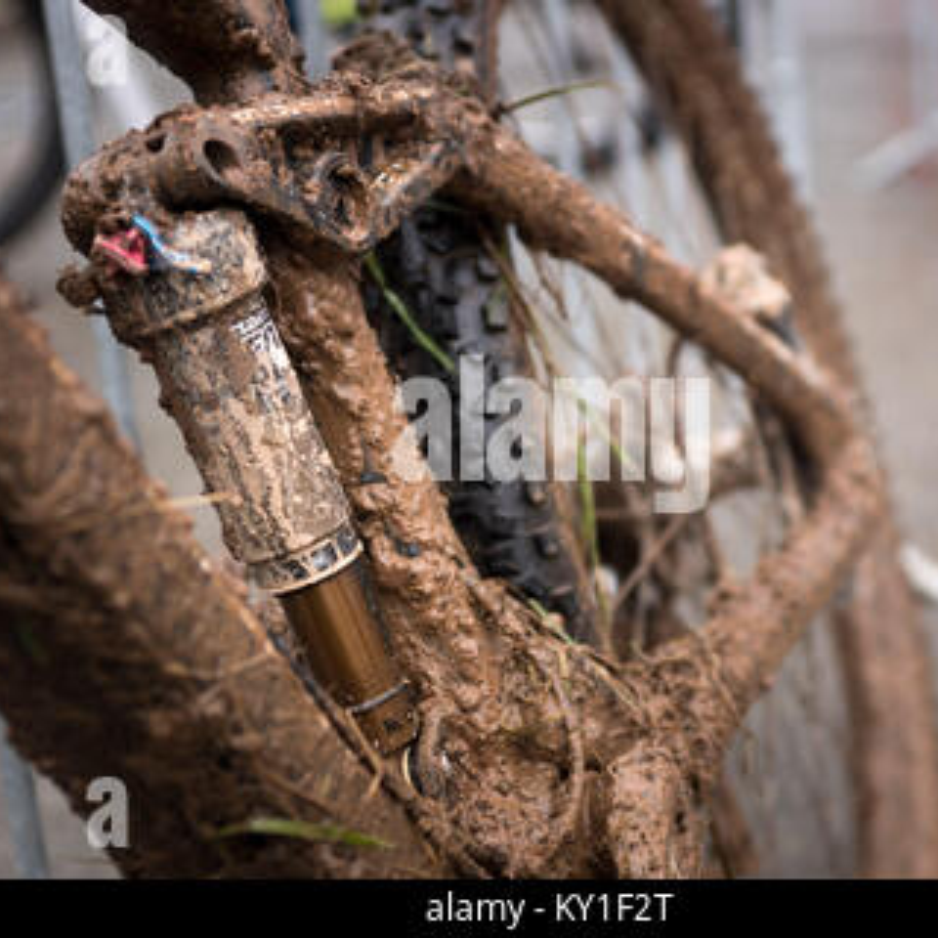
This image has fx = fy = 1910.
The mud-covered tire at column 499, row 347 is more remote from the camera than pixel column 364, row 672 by 10.9 centimetres.
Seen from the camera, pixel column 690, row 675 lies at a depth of 73.8 centimetres.
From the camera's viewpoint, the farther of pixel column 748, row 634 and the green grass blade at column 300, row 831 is pixel column 748, row 634.
